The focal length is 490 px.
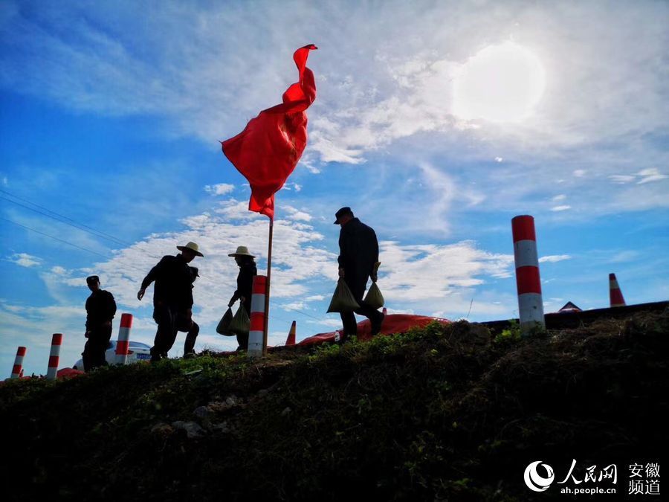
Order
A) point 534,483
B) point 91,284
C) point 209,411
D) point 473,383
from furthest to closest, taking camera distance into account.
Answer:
1. point 91,284
2. point 209,411
3. point 473,383
4. point 534,483

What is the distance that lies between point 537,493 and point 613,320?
2.14 meters

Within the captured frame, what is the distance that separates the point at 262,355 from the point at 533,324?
324 cm

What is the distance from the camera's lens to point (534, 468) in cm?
262

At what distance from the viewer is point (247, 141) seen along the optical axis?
720 centimetres

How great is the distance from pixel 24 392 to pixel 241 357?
359cm

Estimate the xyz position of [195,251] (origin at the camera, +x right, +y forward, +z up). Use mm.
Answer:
(-2468, 8727, -13)

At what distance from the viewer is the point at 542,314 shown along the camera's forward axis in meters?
4.29

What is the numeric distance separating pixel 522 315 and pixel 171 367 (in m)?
4.12

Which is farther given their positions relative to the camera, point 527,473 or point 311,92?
point 311,92

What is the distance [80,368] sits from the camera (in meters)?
16.0

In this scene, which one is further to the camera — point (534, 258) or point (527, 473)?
point (534, 258)

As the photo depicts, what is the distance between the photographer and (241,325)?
24.5ft

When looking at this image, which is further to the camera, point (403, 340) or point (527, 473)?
point (403, 340)

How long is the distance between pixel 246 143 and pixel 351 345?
3.71m

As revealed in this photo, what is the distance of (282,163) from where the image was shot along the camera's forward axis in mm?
7191

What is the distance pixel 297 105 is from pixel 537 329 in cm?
476

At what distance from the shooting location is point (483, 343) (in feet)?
13.8

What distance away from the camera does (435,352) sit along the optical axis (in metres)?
4.07

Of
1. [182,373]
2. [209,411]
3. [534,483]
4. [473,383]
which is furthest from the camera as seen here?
[182,373]

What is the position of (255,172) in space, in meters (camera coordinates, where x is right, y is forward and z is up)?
(-1.15, 7.14, 1.14)

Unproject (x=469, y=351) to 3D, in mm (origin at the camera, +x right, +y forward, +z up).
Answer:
(1096, 3982, -815)

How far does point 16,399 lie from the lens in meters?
6.70
